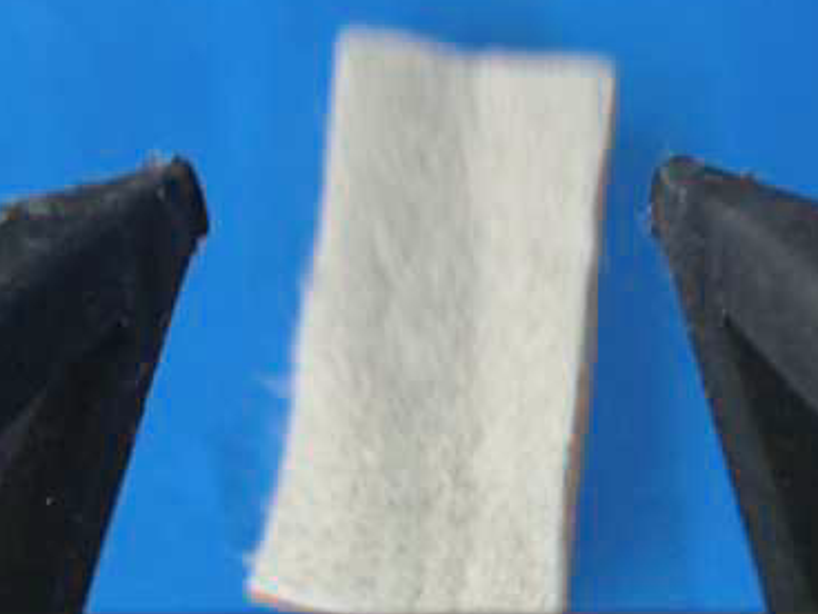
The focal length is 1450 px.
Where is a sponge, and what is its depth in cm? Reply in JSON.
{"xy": [427, 479], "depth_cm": 25.3}
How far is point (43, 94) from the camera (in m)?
0.300
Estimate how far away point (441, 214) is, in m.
0.268
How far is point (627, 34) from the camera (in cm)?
30.3
